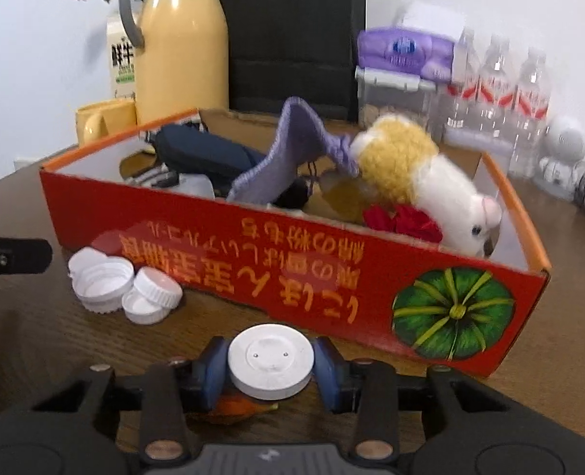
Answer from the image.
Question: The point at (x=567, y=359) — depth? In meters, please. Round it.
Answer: 0.17

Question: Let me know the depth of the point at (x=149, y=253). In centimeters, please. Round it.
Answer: 21

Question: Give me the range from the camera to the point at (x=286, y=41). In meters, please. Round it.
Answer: 0.49

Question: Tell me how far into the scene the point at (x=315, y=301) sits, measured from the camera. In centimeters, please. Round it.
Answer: 18

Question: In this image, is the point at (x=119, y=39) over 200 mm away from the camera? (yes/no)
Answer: Yes

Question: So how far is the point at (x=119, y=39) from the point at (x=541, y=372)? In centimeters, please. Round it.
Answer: 69

